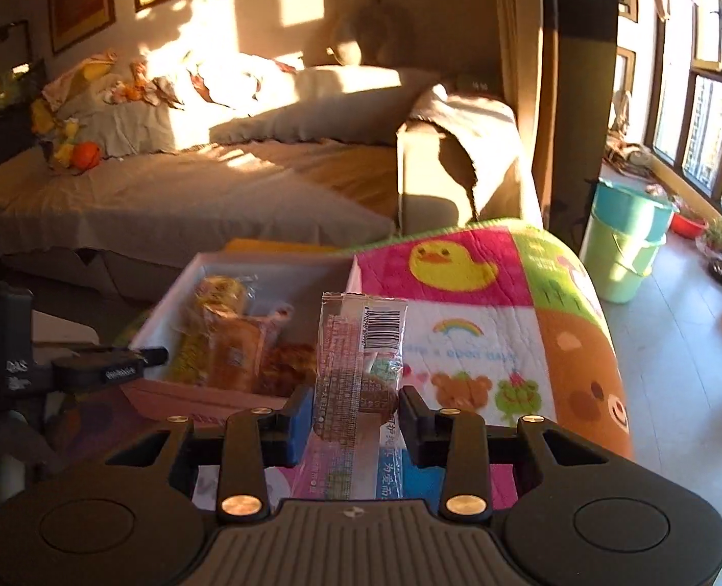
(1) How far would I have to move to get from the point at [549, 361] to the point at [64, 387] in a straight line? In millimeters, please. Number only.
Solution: 438
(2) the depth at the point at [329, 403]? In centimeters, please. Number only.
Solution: 12.4
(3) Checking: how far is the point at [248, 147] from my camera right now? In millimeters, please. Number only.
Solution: 1284
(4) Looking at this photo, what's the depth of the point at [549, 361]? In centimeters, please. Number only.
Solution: 36.1
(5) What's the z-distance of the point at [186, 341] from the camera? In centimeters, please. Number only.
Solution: 37.1
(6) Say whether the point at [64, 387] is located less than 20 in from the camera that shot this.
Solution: yes
